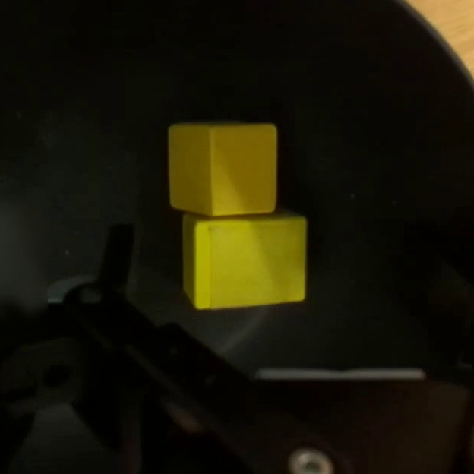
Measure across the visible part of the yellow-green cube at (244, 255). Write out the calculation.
Actual size ≈ 2.9 cm
Edge pixels: (244, 217), (245, 306)
Size in pixels = √((245 - 244)² + (306 - 217)²) = 89 px
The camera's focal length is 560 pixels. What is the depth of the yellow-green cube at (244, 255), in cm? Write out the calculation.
Depth = focal length × actual size / size in pixels = 560 × 2.9 / 89 = 18.2 cm
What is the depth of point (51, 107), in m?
0.16
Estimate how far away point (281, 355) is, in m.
0.19
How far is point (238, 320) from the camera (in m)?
0.20
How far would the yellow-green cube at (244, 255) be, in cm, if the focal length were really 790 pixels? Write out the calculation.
Depth = focal length × actual size / size in pixels = 790 × 2.9 / 89 = 25.7 cm
